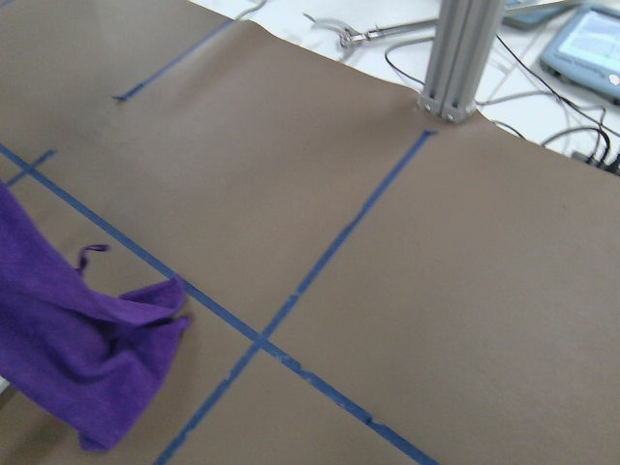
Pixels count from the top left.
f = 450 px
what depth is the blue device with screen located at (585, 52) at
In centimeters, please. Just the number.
69.8
